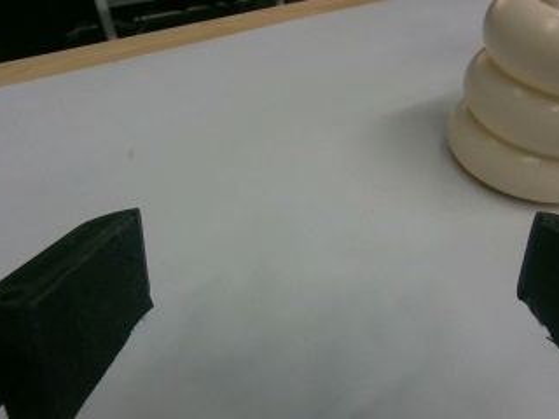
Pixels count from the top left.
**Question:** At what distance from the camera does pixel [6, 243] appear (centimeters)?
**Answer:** 20 centimeters.

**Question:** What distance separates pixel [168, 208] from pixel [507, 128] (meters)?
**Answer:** 0.19 meters.

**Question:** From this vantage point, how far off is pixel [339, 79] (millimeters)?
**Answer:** 323 millimeters.

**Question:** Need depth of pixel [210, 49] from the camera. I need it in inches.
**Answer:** 14 inches.

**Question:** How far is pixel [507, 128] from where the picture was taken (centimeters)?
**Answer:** 20 centimeters.

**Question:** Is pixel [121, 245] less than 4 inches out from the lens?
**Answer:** Yes.

